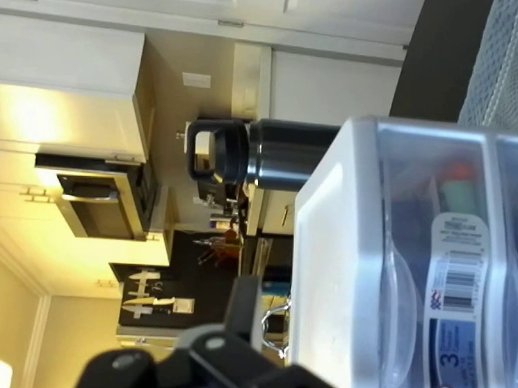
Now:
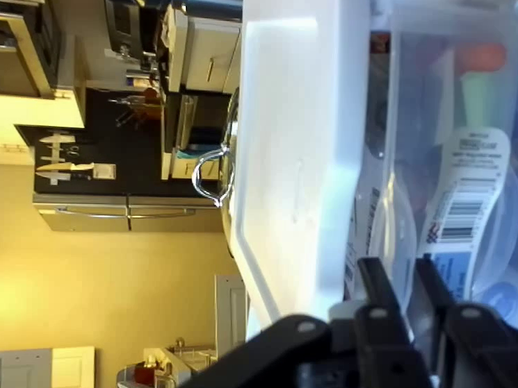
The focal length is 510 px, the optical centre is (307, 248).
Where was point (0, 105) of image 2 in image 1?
[99, 246]
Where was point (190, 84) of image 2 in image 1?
[266, 228]
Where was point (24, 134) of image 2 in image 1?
[117, 271]
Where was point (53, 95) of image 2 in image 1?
[145, 237]
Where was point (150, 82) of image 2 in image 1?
[231, 225]
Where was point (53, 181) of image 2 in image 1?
[136, 314]
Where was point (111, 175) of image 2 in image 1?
[189, 310]
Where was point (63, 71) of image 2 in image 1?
[156, 216]
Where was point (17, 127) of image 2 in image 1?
[111, 265]
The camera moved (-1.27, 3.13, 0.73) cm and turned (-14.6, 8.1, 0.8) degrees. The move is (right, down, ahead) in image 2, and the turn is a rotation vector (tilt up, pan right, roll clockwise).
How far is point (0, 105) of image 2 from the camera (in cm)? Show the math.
In image 1: (99, 246)
Lens distortion: small
Corrected for the turn = (99, 246) rotated by (14.6, -8.1, -0.8) degrees = (-2, 111)
Shift in y = 111 − 105 = 6 px, too small to triangulate
Depth ≈ 261.4 cm
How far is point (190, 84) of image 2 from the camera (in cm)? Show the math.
In image 1: (266, 228)
Lens distortion: small
Corrected for the turn = (266, 228) rotated by (14.6, -8.1, -0.8) degrees = (187, 93)
Shift in y = 93 − 84 = 9 px, too small to triangulate
Depth ≈ 197.2 cm
